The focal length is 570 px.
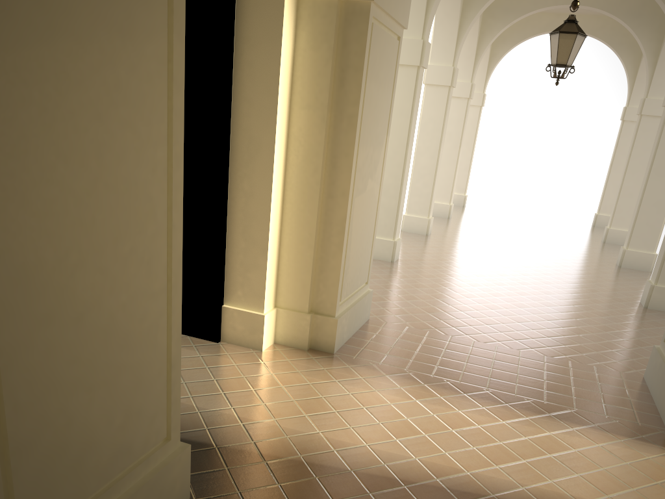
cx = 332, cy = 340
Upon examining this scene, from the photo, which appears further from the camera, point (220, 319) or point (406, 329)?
point (406, 329)

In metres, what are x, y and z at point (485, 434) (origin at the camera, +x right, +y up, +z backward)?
(1.39, -0.85, -5.16)

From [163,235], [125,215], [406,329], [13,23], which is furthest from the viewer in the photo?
[406,329]

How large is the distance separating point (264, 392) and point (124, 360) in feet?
8.50

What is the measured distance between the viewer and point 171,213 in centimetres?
307

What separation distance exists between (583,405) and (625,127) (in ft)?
55.7

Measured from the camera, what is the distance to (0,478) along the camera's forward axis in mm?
2334

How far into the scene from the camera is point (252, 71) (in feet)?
18.1

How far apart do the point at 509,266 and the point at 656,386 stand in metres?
6.30

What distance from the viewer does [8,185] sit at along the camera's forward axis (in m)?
2.08

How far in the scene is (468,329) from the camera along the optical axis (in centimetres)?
794

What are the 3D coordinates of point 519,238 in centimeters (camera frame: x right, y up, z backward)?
(528, 288, -1602)

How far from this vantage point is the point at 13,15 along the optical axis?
1.95m

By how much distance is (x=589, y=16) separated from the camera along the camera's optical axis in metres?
18.6

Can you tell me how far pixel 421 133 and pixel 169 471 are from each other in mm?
12549

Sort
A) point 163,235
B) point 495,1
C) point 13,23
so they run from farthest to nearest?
point 495,1 → point 163,235 → point 13,23

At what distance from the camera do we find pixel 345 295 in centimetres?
669

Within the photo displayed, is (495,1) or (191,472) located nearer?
(191,472)

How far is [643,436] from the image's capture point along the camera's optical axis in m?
5.46

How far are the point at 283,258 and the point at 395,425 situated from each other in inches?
92.6

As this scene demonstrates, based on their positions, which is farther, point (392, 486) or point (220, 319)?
point (220, 319)

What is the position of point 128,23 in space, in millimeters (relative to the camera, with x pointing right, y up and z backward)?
(-885, 1372, -2465)

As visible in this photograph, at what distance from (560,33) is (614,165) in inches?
542
